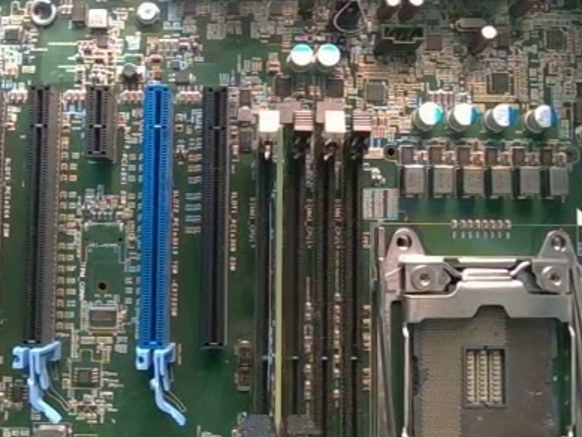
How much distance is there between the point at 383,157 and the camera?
216mm

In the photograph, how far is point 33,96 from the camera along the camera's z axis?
19.8cm

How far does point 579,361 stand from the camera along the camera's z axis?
8.54 inches

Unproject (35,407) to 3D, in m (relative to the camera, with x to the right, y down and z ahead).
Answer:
(-0.090, 0.067, 0.202)

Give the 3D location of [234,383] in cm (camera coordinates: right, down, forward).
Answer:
(-2.0, 5.8, 20.8)

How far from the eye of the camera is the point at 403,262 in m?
0.21

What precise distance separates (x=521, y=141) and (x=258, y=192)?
98 millimetres

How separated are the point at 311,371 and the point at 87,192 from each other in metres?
0.10

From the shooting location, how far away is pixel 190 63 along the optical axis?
21.2 cm

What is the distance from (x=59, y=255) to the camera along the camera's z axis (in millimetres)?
205

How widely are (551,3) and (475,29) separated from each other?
3.2 centimetres

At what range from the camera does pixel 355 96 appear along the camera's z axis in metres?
0.22

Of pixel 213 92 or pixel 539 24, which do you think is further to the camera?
pixel 539 24

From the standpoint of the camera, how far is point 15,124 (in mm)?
206

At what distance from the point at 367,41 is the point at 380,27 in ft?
0.04

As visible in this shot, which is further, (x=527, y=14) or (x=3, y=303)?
(x=527, y=14)
